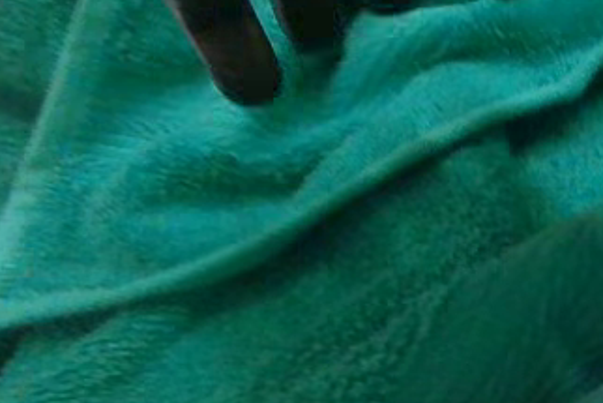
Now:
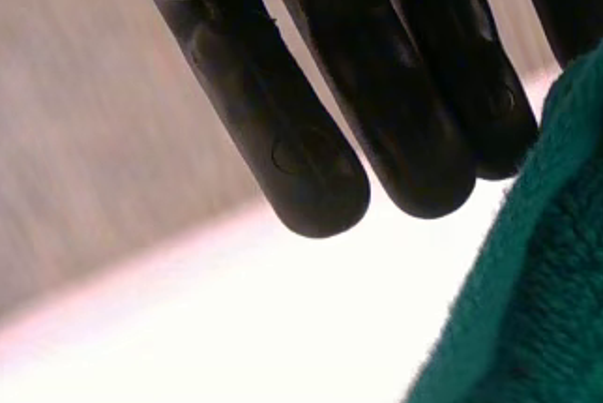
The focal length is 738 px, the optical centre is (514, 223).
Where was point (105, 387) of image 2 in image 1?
out of view
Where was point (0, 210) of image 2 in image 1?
out of view
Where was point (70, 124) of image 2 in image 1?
out of view
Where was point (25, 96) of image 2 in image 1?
out of view
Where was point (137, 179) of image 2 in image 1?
out of view
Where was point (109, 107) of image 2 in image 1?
out of view
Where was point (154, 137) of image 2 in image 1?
out of view
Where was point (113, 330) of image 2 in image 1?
out of view
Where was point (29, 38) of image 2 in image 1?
out of view
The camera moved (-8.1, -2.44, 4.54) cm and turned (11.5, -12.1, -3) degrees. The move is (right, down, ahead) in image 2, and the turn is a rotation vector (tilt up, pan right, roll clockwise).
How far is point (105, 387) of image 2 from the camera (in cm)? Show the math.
Match in image 1: out of view, so can't triangulate
Depth by eye ≈ 43.0 cm
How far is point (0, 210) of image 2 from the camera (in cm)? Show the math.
Match in image 1: out of view, so can't triangulate
Depth by eye ≈ 60.4 cm
